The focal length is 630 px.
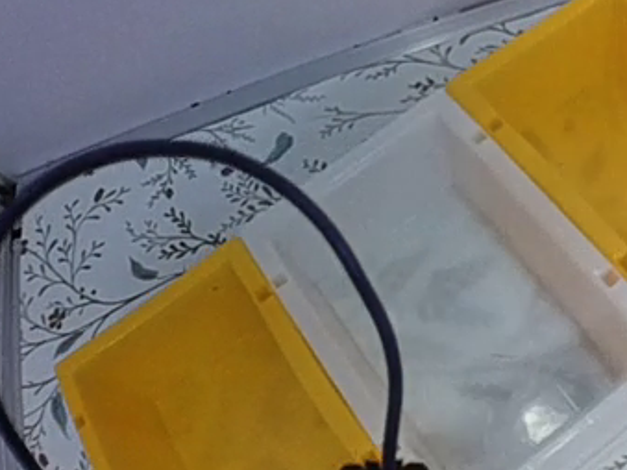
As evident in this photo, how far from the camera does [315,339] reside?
0.267 meters

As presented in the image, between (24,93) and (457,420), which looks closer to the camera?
(457,420)

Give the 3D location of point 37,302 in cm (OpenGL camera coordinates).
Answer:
(-19.7, -5.1, -42.2)

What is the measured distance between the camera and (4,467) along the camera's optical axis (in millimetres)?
428

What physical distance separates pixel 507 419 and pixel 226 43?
11.84 inches

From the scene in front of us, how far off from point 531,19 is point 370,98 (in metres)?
0.123

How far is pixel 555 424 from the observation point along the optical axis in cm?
29.0

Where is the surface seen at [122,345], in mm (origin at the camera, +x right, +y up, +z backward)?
(-94, -55, -301)

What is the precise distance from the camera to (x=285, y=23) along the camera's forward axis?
414 millimetres

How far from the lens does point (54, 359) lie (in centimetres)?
40.0

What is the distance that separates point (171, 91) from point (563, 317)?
1.028ft

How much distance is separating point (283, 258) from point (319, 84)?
170 millimetres

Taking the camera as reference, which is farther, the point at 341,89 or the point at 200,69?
the point at 200,69

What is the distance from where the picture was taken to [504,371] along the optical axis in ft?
1.015

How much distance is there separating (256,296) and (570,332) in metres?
0.160

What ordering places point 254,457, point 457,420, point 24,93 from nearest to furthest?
1. point 457,420
2. point 254,457
3. point 24,93

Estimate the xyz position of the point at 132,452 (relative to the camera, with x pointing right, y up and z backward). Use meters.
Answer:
(-0.091, -0.109, -0.296)

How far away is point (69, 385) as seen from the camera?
293mm

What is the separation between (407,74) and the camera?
0.400 metres

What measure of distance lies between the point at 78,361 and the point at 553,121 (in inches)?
11.62

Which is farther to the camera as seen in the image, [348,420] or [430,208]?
[430,208]

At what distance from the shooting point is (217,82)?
1.487 feet

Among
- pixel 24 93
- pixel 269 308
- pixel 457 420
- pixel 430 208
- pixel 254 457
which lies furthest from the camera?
pixel 24 93
